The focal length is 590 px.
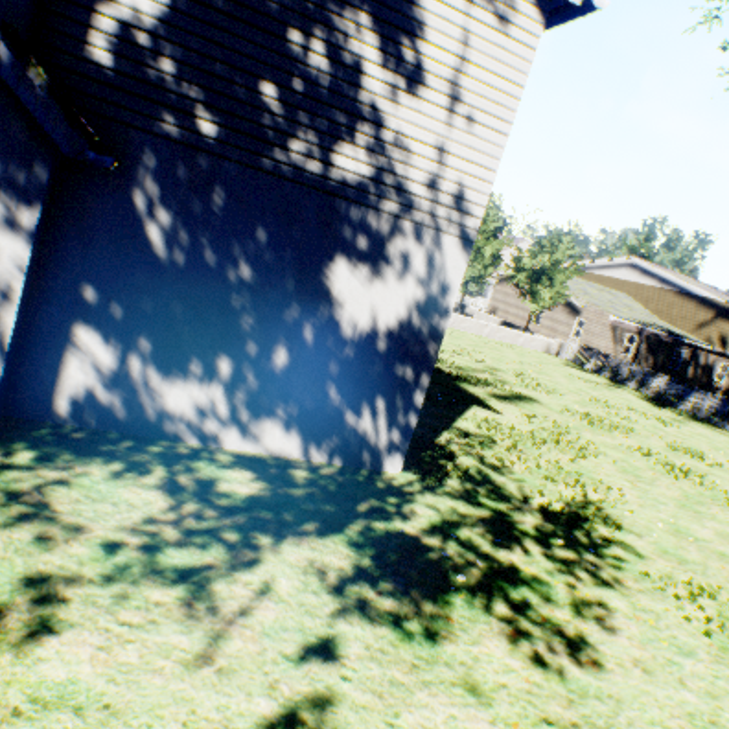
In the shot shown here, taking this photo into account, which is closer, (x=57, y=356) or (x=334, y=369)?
(x=57, y=356)

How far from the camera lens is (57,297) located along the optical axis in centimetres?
669

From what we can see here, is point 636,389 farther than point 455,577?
Yes

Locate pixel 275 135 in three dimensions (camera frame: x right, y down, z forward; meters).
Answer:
(-1.06, -2.75, 6.88)

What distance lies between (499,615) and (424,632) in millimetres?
1010

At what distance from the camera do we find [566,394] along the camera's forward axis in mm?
21426

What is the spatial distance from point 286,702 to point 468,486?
5438mm

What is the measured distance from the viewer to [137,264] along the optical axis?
6835 mm

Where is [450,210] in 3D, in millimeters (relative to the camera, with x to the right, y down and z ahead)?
(1172, -2112, 7845)

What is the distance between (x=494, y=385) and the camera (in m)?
18.7

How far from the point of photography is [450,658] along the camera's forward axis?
5.06 m

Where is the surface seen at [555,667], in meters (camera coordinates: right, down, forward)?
(1.69, 2.65, 5.36)

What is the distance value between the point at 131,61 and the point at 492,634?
6.85 m

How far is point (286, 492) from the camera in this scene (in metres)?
7.11

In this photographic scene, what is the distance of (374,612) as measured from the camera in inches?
211

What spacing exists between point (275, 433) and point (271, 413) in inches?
11.6

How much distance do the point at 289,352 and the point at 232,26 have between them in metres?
3.89

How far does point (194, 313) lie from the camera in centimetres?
720

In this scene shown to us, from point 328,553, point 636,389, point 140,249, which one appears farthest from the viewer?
point 636,389

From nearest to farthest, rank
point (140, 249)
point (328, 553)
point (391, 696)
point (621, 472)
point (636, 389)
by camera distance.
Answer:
1. point (391, 696)
2. point (328, 553)
3. point (140, 249)
4. point (621, 472)
5. point (636, 389)

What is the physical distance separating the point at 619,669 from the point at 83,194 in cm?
725

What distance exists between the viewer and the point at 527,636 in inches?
224

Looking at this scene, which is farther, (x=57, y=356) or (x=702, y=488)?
(x=702, y=488)
